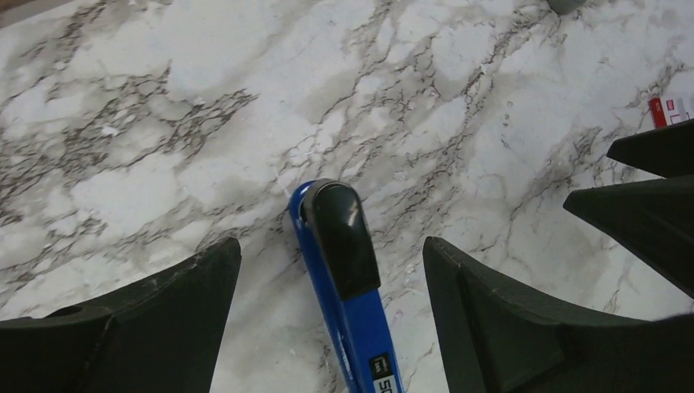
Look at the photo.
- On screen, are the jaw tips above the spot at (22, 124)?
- no
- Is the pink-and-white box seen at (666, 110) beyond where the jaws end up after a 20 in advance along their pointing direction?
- no
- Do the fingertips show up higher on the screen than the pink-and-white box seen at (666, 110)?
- no
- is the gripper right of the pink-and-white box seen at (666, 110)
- no
